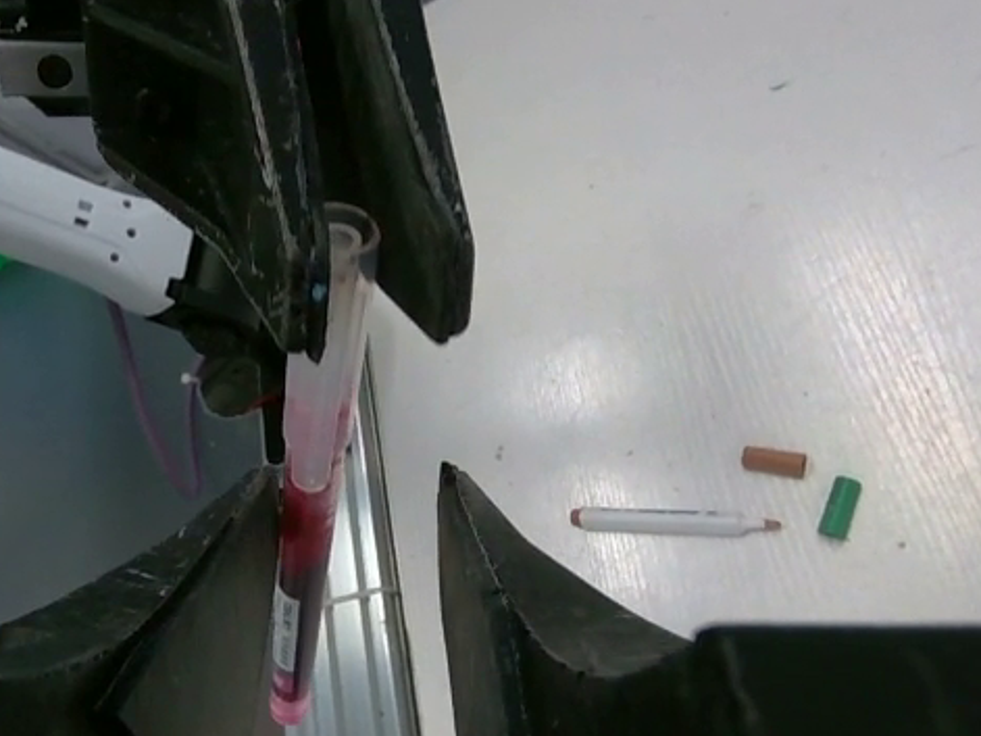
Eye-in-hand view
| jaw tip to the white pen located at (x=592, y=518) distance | 35.8 centimeters |
